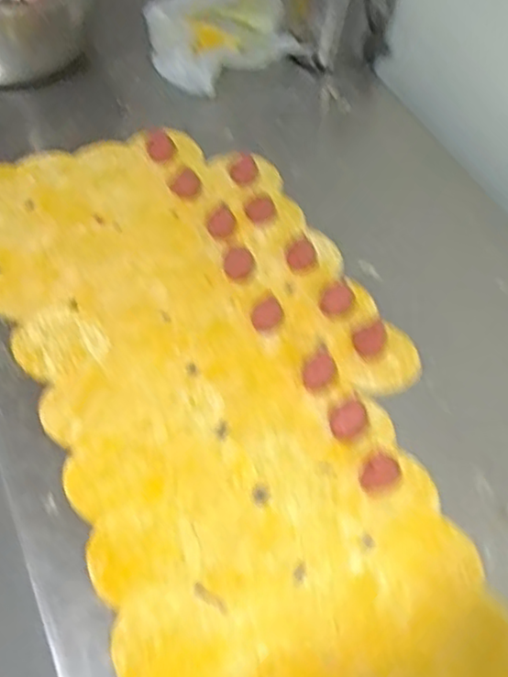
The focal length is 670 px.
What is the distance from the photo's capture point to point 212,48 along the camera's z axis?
2.921 feet

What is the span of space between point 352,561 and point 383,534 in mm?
35

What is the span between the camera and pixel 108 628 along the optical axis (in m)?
0.480

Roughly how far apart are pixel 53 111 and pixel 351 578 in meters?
0.689

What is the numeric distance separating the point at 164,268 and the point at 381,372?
0.814 feet

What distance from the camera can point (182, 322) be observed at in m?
0.661

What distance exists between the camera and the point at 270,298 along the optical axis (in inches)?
26.17

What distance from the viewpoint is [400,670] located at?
1.560ft

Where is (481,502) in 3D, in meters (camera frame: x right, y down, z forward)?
(0.191, 0.138, 0.558)

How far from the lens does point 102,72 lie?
89.8 cm

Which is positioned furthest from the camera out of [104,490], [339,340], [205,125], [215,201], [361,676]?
[205,125]

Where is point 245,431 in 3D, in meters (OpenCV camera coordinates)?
(-0.008, 0.081, 0.587)

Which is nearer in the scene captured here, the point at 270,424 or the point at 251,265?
the point at 270,424

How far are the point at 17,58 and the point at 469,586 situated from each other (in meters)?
0.783

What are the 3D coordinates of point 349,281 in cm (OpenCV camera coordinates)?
(9.9, -5.8, 69.5)

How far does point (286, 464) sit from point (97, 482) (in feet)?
0.519

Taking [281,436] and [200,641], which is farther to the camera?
[281,436]

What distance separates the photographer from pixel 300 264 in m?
0.706

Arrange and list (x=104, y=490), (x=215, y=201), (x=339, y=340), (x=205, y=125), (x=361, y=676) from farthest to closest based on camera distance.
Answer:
(x=205, y=125), (x=215, y=201), (x=339, y=340), (x=104, y=490), (x=361, y=676)

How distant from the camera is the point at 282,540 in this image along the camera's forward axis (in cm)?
53.3

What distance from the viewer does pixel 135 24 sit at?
0.924 meters

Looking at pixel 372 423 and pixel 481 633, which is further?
pixel 372 423

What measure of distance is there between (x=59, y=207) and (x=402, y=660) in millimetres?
548
